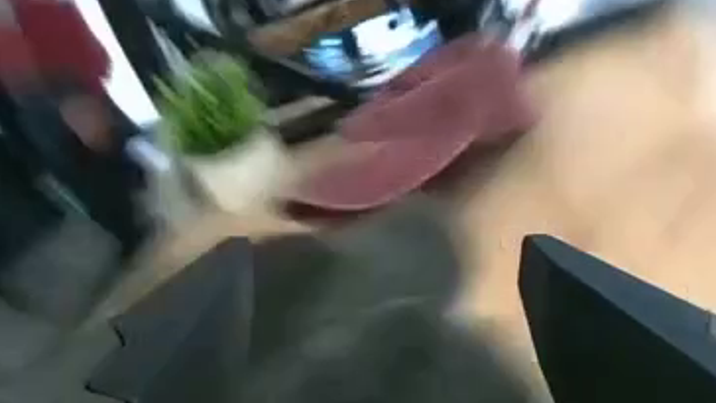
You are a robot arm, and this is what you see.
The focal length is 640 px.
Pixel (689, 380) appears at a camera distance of 6.6 centimetres.
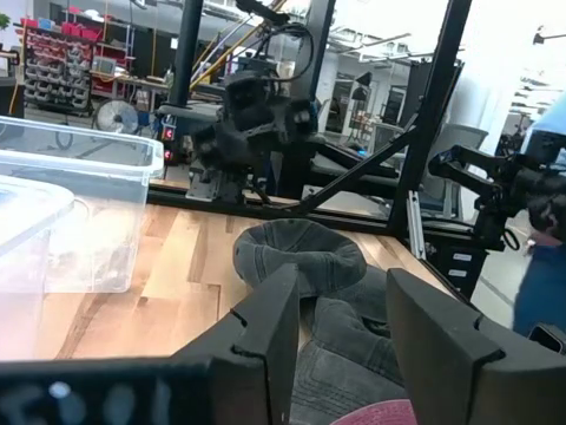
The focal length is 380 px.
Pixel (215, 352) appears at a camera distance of 6.1 centimetres.
